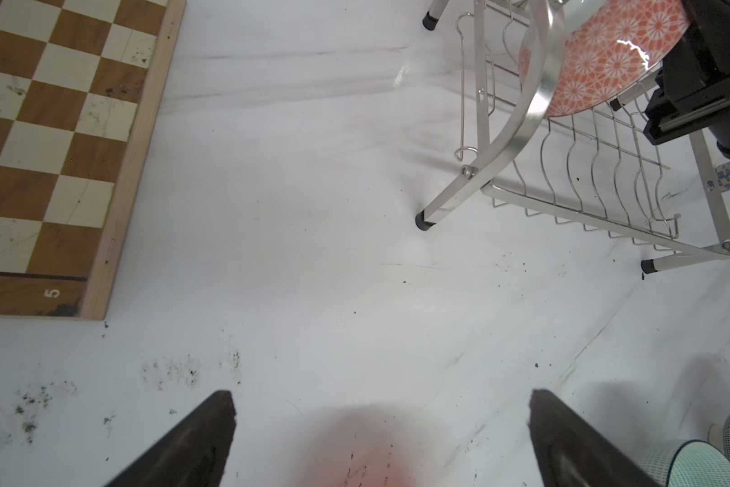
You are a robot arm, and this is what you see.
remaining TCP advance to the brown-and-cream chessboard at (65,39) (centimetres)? roughly 15.4 centimetres
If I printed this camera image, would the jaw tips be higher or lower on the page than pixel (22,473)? higher
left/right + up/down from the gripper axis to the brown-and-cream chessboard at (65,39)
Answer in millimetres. 193 millimetres to the left; 104 millimetres up
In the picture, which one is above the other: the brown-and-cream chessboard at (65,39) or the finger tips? the brown-and-cream chessboard at (65,39)
